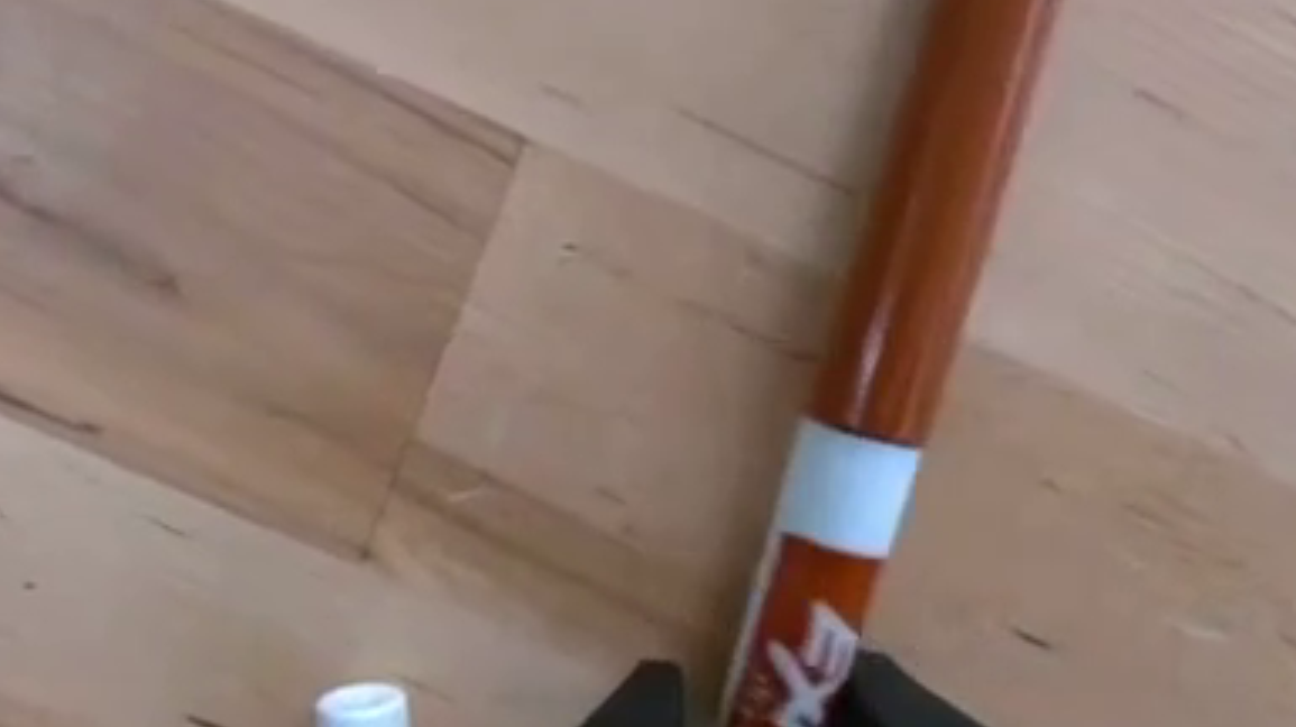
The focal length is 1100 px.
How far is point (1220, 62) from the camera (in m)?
0.076
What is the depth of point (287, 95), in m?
0.076
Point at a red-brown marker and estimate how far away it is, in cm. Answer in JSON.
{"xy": [900, 287], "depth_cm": 7.9}
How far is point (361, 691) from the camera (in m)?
0.089
